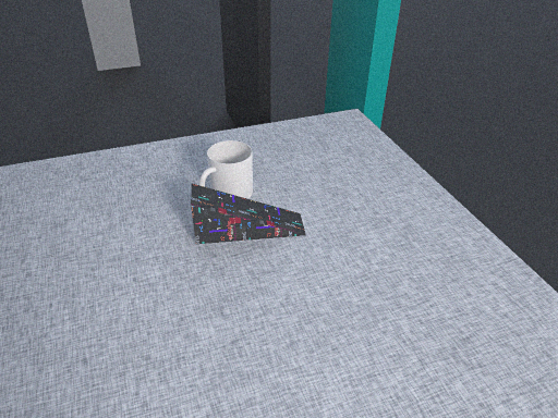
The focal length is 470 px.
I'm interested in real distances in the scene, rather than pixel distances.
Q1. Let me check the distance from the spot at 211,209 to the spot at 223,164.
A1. about 11 cm

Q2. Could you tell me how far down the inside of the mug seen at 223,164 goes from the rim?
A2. about 8 cm

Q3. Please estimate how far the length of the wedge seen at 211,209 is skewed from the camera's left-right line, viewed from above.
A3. about 8°

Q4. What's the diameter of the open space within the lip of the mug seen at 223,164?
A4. about 8 cm

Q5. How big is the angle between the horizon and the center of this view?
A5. about 38°

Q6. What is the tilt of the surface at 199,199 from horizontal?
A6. about 24°

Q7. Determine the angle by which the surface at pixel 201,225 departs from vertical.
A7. about 0°

